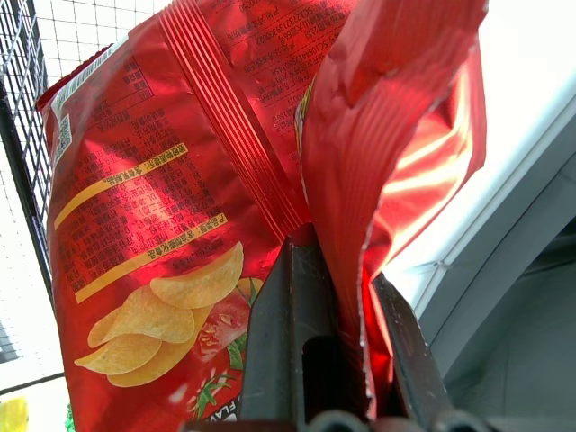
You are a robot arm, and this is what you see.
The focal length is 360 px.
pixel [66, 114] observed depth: 12.4 cm
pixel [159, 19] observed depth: 11.8 cm
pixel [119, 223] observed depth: 10.6 cm
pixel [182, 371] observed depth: 9.8 cm
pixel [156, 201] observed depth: 10.8 cm
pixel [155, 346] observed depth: 9.8 cm
